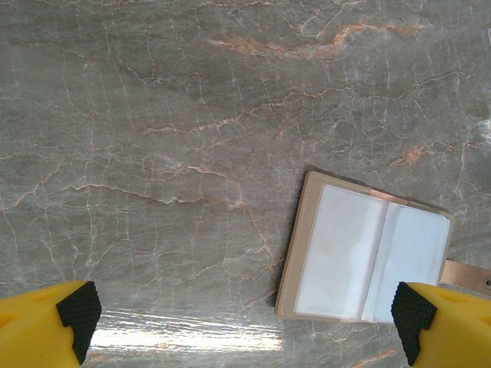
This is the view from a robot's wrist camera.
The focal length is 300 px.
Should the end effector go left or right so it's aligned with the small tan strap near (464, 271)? right
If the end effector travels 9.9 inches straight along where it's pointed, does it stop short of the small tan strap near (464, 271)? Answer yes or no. No
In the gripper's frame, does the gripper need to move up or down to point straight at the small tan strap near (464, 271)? Down
